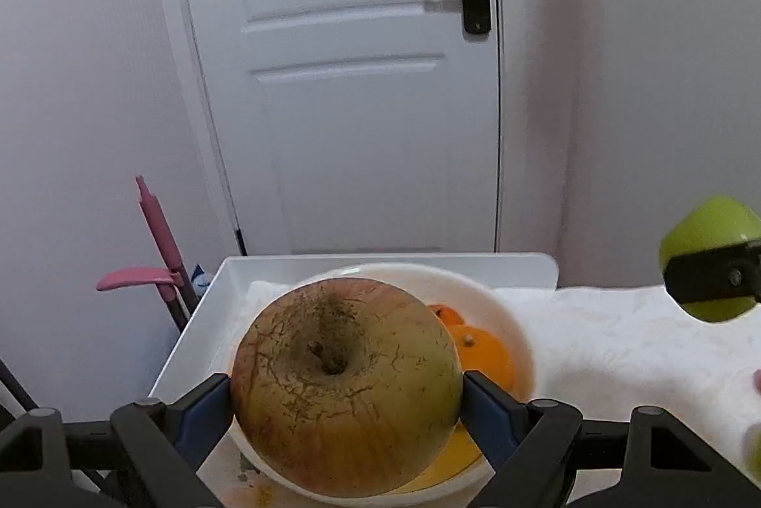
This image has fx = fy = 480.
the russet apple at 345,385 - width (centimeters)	7
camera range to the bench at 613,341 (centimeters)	32
